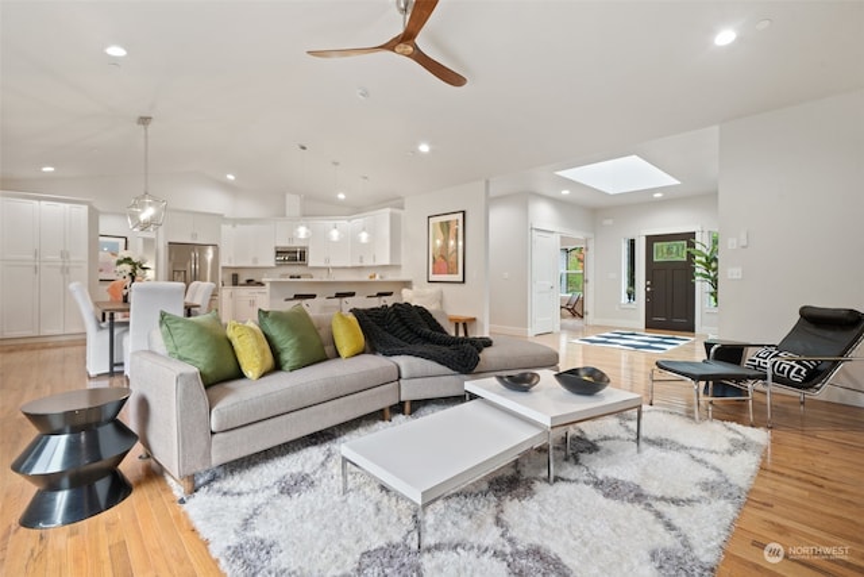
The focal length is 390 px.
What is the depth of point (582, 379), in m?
2.30
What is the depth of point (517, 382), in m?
2.42
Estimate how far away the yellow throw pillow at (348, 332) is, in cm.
309.0
